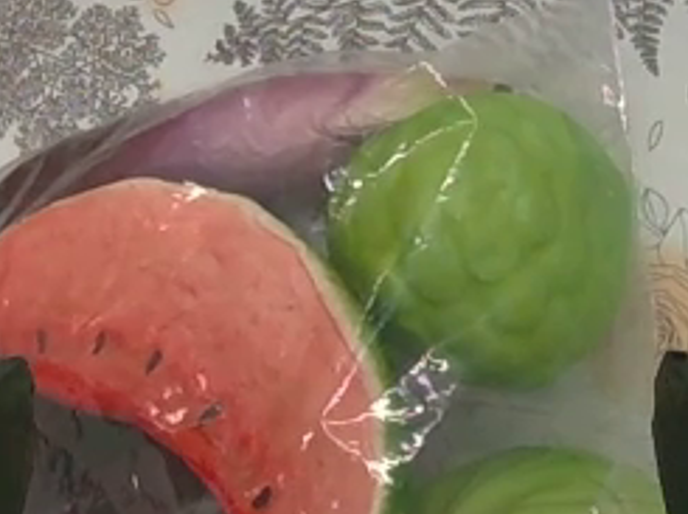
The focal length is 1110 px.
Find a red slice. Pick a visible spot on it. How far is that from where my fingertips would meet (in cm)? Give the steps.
Where the fingertips would meet: at (341, 384), depth ~ 14.9 cm
Red slice: at (167, 307), depth ~ 27.0 cm
Ahead = object depth - fingertip depth = 27.0 - 14.9 = 12.1 cm
Right of the fingertips ~ -4.4 cm
Down from the fingertips ~ -0.3 cm
Distance = sqrt(ahead**2 + right**2 + down**2) = sqrt(12.1**2 + (-4.4)**2 + (-0.3)**2) = 12.9 cm
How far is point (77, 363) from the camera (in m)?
0.276
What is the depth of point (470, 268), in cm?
24.9
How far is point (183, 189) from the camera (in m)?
0.281
